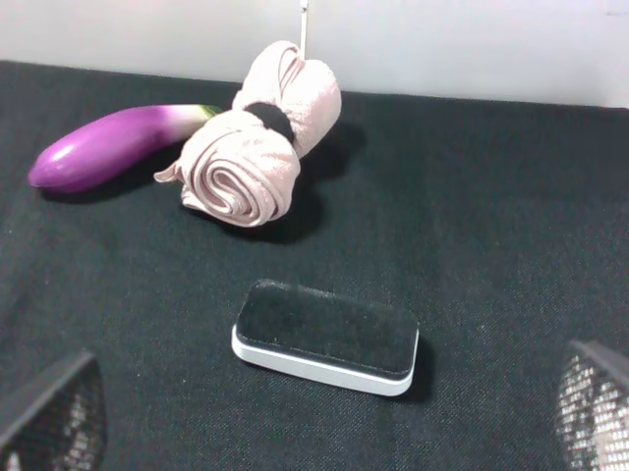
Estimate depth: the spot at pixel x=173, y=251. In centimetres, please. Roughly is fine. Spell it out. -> Forty-nine centimetres.
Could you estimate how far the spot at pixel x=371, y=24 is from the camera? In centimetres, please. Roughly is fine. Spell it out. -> Sixty-three centimetres.
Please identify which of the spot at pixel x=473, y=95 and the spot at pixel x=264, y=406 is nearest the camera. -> The spot at pixel x=264, y=406.
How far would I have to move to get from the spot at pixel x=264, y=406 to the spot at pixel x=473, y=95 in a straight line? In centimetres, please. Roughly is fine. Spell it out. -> Forty-four centimetres.
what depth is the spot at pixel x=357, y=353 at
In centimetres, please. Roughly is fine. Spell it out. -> Forty centimetres.
